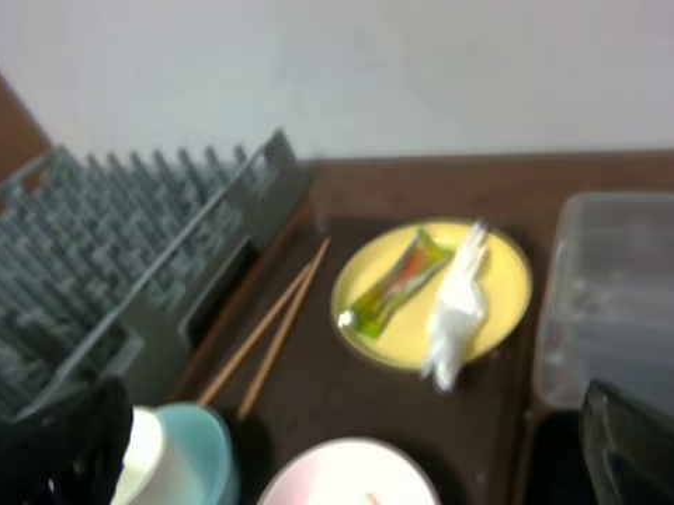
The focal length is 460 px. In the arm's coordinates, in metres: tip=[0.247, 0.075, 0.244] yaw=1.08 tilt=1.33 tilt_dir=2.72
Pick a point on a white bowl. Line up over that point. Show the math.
White bowl: pixel (355, 472)
Where the gripper would land: below the image
Gap right in the image ≈ -0.061 m
Gap up in the image ≈ 0.093 m
Image right, in the arm's axes = (cos(yaw), sin(yaw)) = (cos(1.08), sin(1.08)) = (0.471, 0.882)
Image up, in the arm's axes = (-sin(yaw), cos(yaw)) = (-0.882, 0.471)
Move = gap right * image right + gap up * image up = -0.061 * (0.471, 0.882) + 0.093 * (-0.882, 0.471) = (-0.111, -0.010) m
Target = tip + move = (0.247, 0.075) + (-0.111, -0.010) = (0.136, 0.065) m
Length of the move = sqrt((-0.111)^2 + (-0.010)^2) = 0.111 m
Lined up before the move (within 0.02 m)? 0.111 >= 0.02, so no
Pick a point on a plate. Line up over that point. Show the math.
Plate: pixel (399, 348)
Where the gripper would land: below the image
Gap right in the image ≈ -0.027 m
Gap up in the image ≈ 0.211 m
Image right, in the arm's axes = (cos(yaw), sin(yaw)) = (cos(1.08), sin(1.08)) = (0.471, 0.882)
Image up, in the arm's axes = (-sin(yaw), cos(yaw)) = (-0.882, 0.471)
Move = gap right * image right + gap up * image up = -0.027 * (0.471, 0.882) + 0.211 * (-0.882, 0.471) = (-0.199, 0.076) m
Target = tip + move = (0.247, 0.075) + (-0.199, 0.076) = (0.048, 0.151) m
Length of the move = sqrt((-0.199)^2 + 0.076^2) = 0.213 m
Lined up before the move (within 0.02 m)? 0.213 >= 0.02, so no
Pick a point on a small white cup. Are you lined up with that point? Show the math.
Small white cup: pixel (159, 481)
Where the gripper would land: below the image
Gap right in the image ≈ -0.177 m
Gap up in the image ≈ 0.079 m
Image right, in the arm's axes = (cos(yaw), sin(yaw)) = (cos(1.08), sin(1.08)) = (0.471, 0.882)
Image up, in the arm's axes = (-sin(yaw), cos(yaw)) = (-0.882, 0.471)
Move = gap right * image right + gap up * image up = -0.177 * (0.471, 0.882) + 0.079 * (-0.882, 0.471) = (-0.153, -0.119) m
Target = tip + move = (0.247, 0.075) + (-0.153, -0.119) = (0.094, -0.044) m
Length of the move = sqrt((-0.153)^2 + (-0.119)^2) = 0.194 m
Lined up (within 0.02 m)? 0.194 >= 0.02, so no
